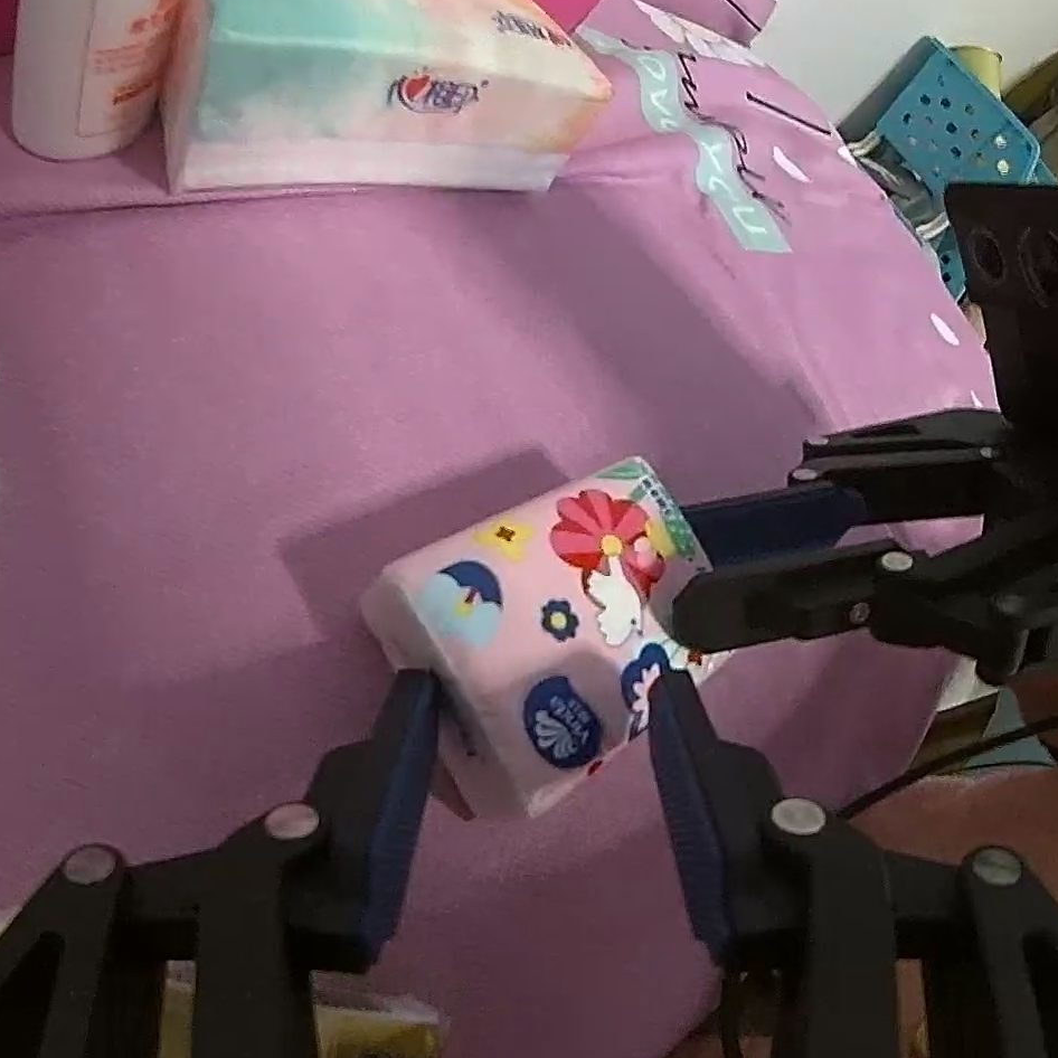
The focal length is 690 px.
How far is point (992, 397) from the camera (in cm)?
39.0
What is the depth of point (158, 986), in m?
0.059
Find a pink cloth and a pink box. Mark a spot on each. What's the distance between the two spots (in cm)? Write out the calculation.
Pink cloth: at (142, 438), depth ≈ 12.7 cm
Pink box: at (540, 610), depth ≈ 13.2 cm
Difference in the image plane ≈ 9.0 cm
Depth difference = 13.2 - 12.7 = 0.5 cm
Straight-line distance = √(difference in the image plane² + depth difference²) = √(9.0² + 0.5²) = 9.0 cm
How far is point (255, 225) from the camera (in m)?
0.166
